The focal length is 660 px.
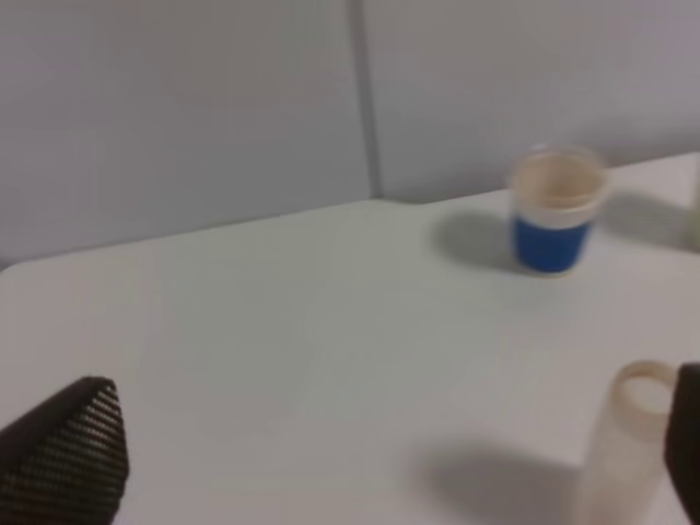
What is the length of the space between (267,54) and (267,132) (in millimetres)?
80

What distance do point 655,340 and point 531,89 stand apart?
0.27m

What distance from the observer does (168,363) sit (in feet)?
1.80

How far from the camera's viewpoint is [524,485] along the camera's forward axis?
43.9 centimetres

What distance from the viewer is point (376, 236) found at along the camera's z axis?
653 mm

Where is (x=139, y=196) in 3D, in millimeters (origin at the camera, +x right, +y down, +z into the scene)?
(-210, -62, 669)

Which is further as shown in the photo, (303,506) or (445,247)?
(445,247)

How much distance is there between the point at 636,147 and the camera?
0.72 meters

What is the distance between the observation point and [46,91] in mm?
583

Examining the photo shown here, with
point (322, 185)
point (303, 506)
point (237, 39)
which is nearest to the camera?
point (303, 506)

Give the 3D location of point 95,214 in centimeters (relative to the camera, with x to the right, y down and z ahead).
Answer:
(-25.6, -4.4, 67.7)

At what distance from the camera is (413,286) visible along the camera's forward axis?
586 millimetres

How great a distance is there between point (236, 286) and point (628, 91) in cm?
43.1

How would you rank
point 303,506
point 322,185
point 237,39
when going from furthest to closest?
point 322,185 > point 237,39 > point 303,506

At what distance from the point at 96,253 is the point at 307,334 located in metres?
0.27

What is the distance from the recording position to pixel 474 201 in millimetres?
686

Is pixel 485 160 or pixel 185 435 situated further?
pixel 485 160

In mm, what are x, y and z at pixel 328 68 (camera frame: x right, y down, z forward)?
(-18, -172, 603)

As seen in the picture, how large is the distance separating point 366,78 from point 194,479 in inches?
14.74

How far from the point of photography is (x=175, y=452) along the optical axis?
19.12 inches

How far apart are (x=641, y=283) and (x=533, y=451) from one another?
0.20m

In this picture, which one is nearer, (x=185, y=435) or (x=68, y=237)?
(x=185, y=435)

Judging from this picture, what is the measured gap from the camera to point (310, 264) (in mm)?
624
